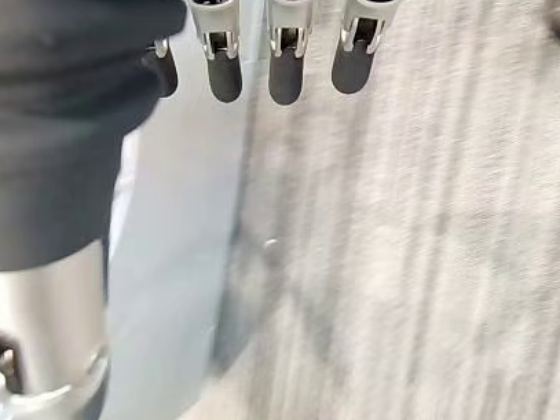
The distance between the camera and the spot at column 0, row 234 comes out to 6 cm.
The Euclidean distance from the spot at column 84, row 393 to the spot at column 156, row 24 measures 7 cm.
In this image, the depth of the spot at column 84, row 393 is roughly 9 cm.
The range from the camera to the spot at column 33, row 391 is 8 cm.
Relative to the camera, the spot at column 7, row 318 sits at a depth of 7 cm.
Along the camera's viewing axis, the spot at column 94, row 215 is 7 cm out.
